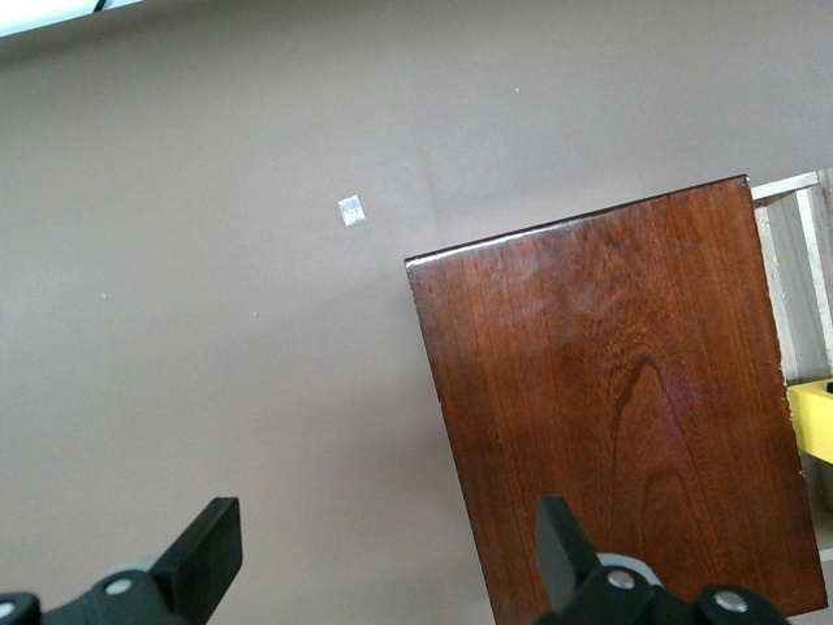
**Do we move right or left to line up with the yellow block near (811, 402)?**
right

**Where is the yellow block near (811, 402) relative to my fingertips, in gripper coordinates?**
right: 33.6 centimetres / down: 3.1 centimetres / forward: 25.1 centimetres

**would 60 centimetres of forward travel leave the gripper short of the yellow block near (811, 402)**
nope

